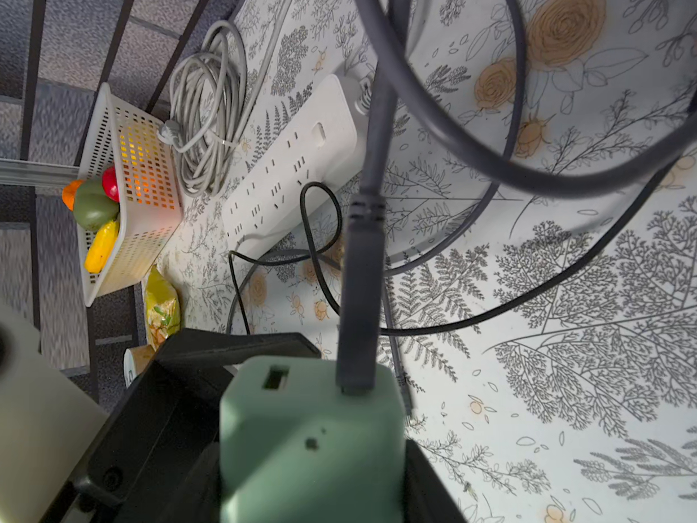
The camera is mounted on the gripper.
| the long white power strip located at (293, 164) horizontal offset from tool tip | left 0.014 m |
